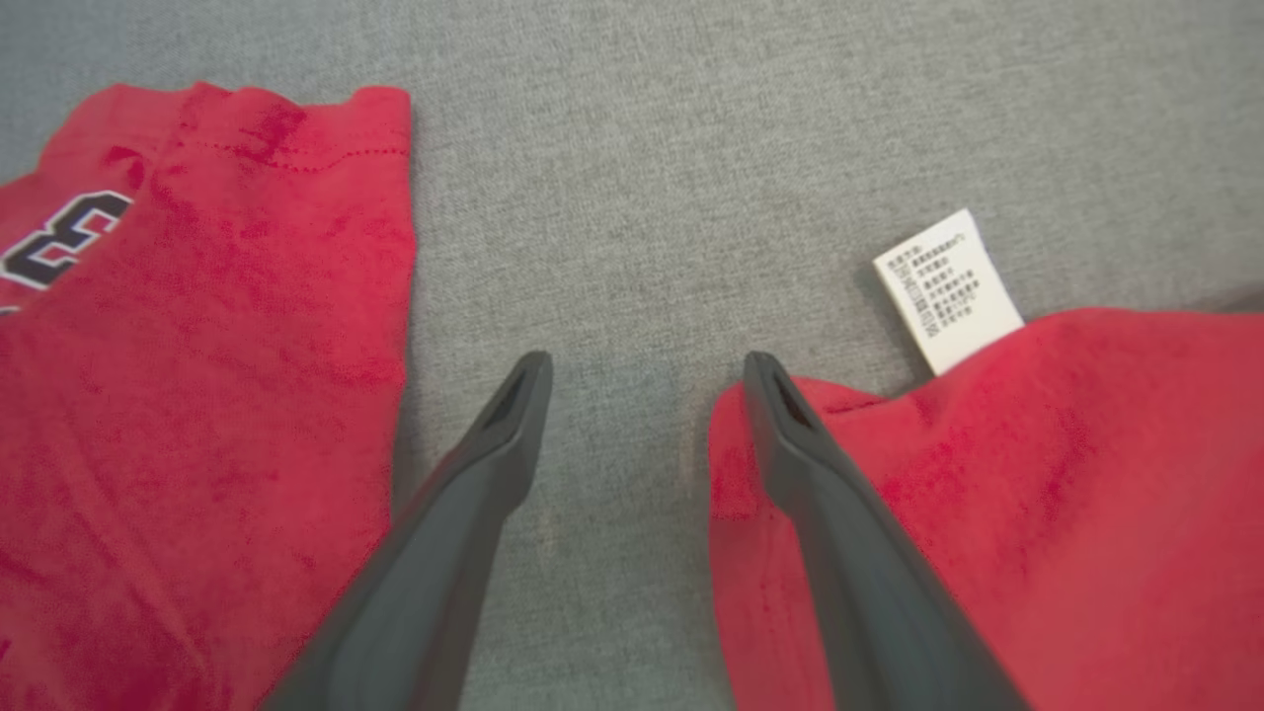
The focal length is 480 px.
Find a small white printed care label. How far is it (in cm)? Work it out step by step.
Position in the image: (948, 291)
Opposite edges: (918, 233), (981, 347)
Apparent span = √((981 - 918)² + (347 - 233)²) = 130 px
Actual span ≈ 3.1 cm
Distance = focal length × actual span / apparent span = 480 × 3.1 / 130 = 11.4 cm
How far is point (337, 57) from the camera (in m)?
0.137
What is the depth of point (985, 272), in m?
0.113
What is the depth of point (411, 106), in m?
0.133
